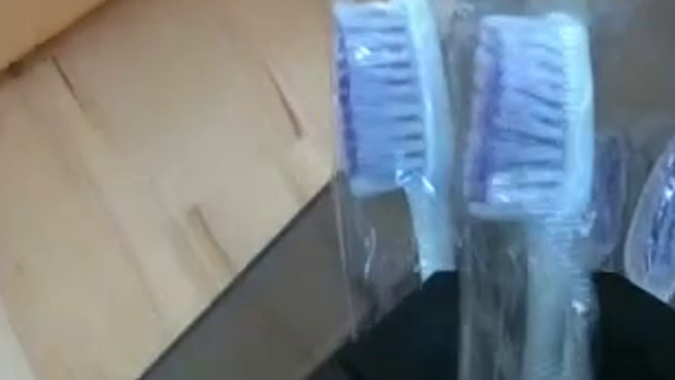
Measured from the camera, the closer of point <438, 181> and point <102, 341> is point <438, 181>.
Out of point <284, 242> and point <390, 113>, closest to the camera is point <390, 113>.
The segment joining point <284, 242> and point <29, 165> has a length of 0.076 m.
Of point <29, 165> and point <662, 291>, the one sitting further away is point <29, 165>.
